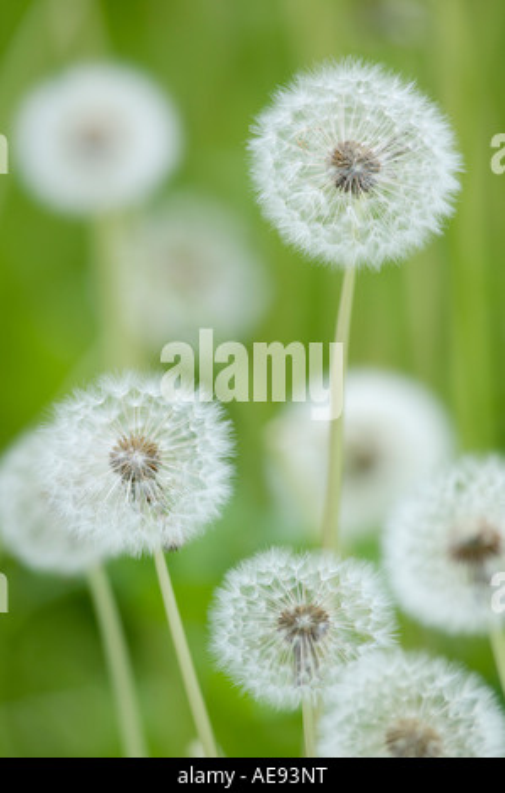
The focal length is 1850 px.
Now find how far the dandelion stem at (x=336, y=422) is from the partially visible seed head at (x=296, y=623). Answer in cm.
4.4 cm

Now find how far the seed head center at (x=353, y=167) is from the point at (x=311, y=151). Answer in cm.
1.9 cm

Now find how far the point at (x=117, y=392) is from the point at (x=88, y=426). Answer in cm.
1.0 cm

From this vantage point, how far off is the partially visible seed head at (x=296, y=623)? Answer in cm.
38.3 cm

